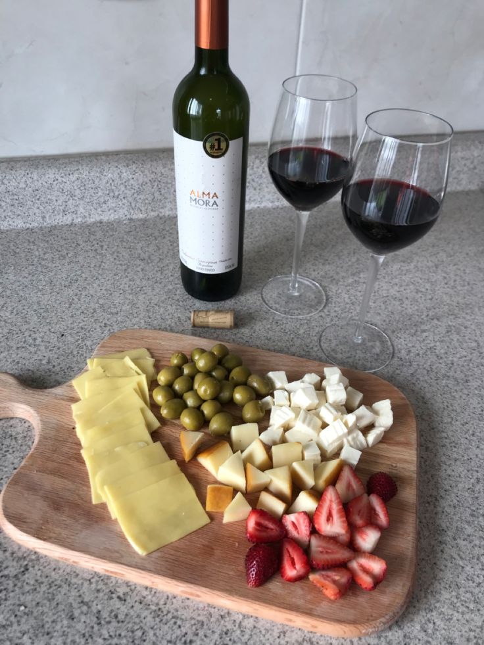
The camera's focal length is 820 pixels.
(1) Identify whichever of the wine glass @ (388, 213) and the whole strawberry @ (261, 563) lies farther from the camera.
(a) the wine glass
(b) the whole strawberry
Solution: (a)
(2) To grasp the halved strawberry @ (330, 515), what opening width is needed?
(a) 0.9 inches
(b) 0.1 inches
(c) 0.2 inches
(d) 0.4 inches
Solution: (a)
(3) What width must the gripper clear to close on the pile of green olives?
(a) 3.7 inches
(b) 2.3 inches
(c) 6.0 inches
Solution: (a)
